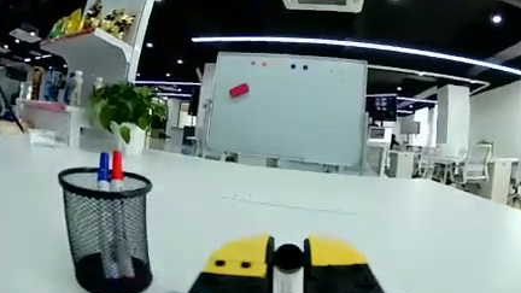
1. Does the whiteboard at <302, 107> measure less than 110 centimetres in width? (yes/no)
Yes
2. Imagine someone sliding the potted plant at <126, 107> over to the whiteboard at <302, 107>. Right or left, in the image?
right
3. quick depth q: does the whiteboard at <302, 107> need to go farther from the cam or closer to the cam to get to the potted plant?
closer
